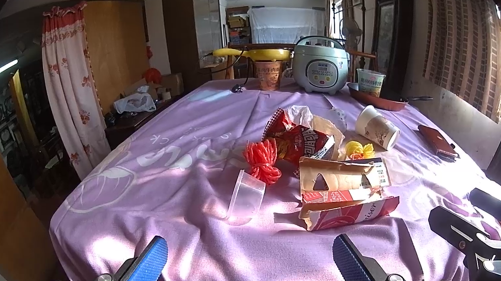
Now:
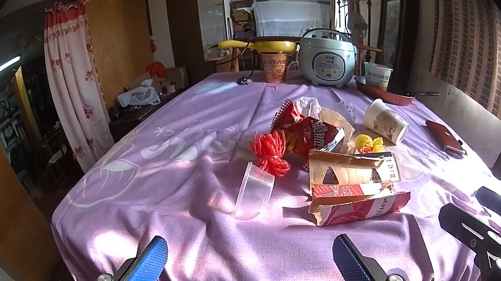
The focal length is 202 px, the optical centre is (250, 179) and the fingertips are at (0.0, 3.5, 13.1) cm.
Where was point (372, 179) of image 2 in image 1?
[361, 185]
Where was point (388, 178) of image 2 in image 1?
[378, 183]
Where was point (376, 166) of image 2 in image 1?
[366, 172]
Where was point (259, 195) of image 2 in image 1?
[251, 201]
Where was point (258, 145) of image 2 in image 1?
[250, 154]
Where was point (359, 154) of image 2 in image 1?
[349, 160]
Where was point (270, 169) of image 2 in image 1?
[262, 176]
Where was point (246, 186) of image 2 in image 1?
[237, 193]
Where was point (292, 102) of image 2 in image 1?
[283, 110]
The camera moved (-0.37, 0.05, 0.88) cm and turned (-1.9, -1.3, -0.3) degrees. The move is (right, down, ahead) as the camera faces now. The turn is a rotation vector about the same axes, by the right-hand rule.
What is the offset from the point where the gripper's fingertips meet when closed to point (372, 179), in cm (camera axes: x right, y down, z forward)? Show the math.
In image 1: (361, 185)
Lens distortion: too large to triangulate
Depth ~ 22.5 cm
Right of the camera ~ 15.6 cm
Down from the camera ~ 0.0 cm
From the fingertips = (right, down, depth) - fingertips = (15.6, 0.0, 22.5) - (0.0, 3.5, 13.1) = (15.6, -3.5, 9.4) cm
Would closing now pinch that exact spot? no
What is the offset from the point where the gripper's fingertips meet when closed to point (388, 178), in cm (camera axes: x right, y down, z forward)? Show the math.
In image 1: (378, 183)
Lens distortion: too large to triangulate
Depth ~ 22.4 cm
Right of the camera ~ 18.5 cm
Down from the camera ~ -0.2 cm
From the fingertips = (right, down, depth) - fingertips = (18.5, -0.2, 22.4) - (0.0, 3.5, 13.1) = (18.5, -3.7, 9.3) cm
Would closing now pinch that exact spot? no
